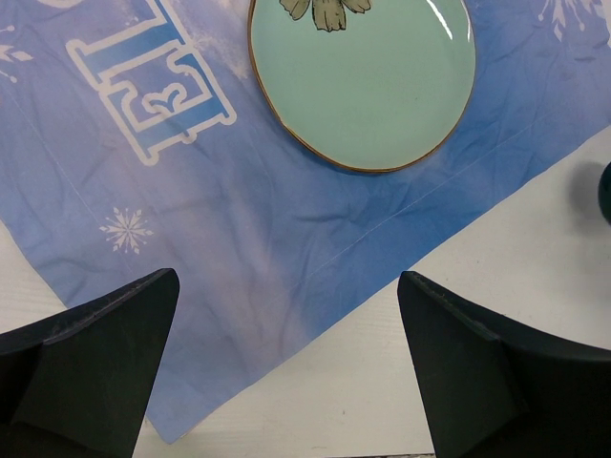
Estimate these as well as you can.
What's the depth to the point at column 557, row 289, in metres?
About 0.40 m.
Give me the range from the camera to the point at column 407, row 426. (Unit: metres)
About 0.35 m.
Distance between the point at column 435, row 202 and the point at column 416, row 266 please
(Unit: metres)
About 0.06 m.
